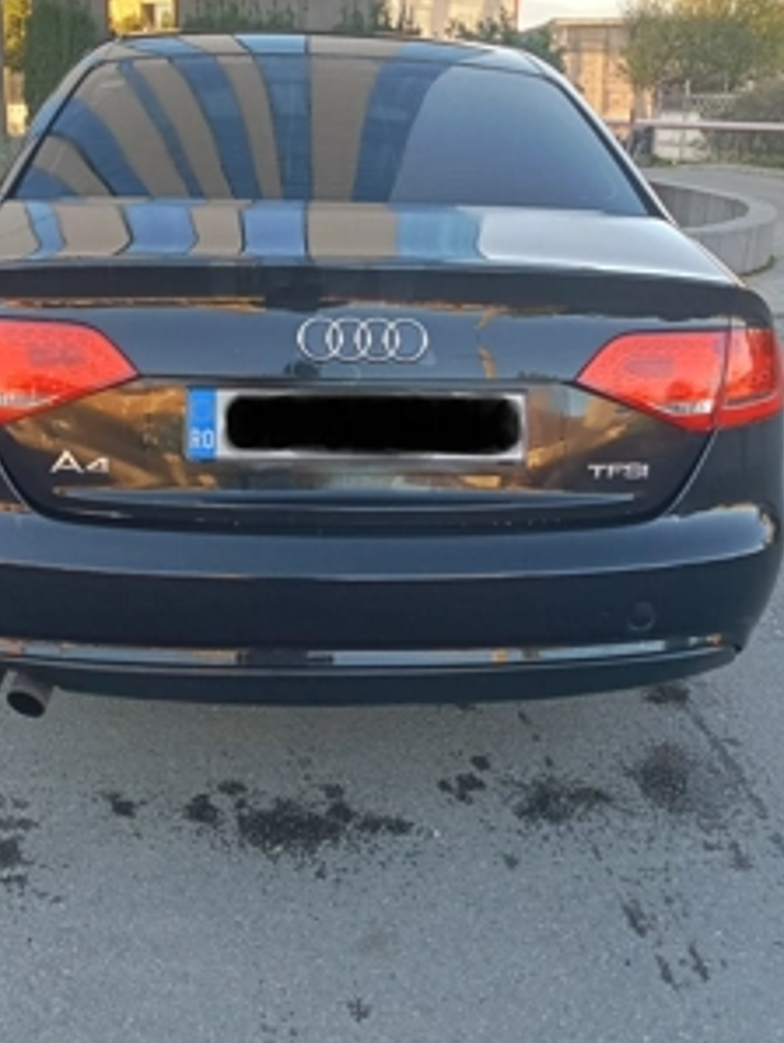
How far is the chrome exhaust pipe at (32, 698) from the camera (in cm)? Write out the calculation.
Edges: (7, 690), (48, 705)
Real size ≈ 7.5 cm
Size in pixels = √((48 − 7)² + (705 − 690)²) = 44 px
Focal length ≈ 1090 px
Distance from the camera = focal length × real size / size in pixels = 1090 × 7.5 / 44 = 185.8 cm
